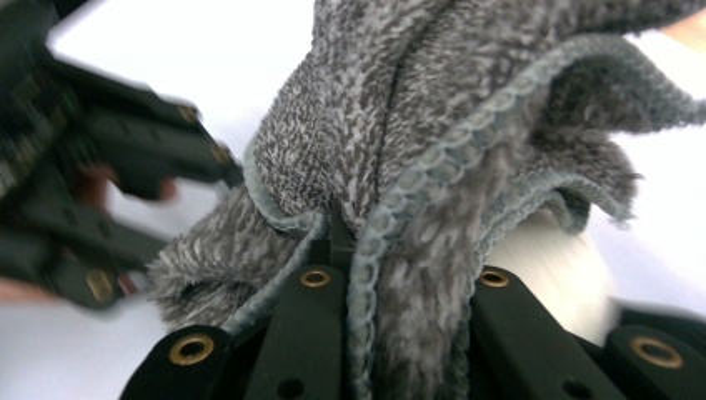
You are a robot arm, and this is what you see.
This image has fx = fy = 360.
- Find the depth of the cloth at pixel <400, 159>. Measure in millimetres. A rough figure will do.
= 74
- Please tell me the depth of pixel <45, 327> as seen from the camera. Measure in millimetres. A rough figure will do.
= 243
- What distance is pixel <605, 80> from the camera at in millimetres? A rough figure will do.
= 74
- Which is the far one, pixel <598, 92> or pixel <322, 230>?
= pixel <322, 230>
